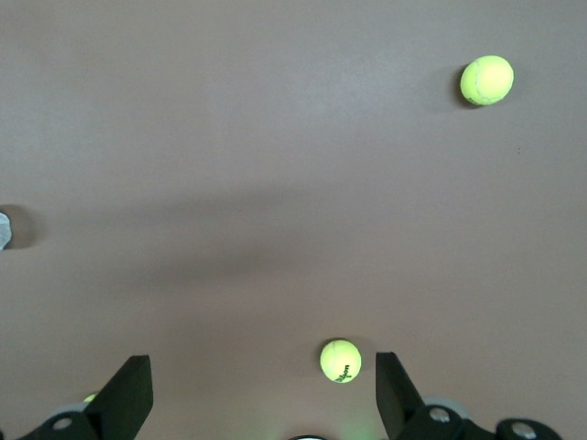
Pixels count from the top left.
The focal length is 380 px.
Measure how far point [526, 323] and point [513, 229] are from each other. [centimeters]
Answer:
About 17.2 cm
Say which is more distant from the camera: point [526, 323] or point [421, 17].
Answer:
Point [526, 323]
Please verify whether the lens is less than 40 cm from point [114, 127].
Answer:
No
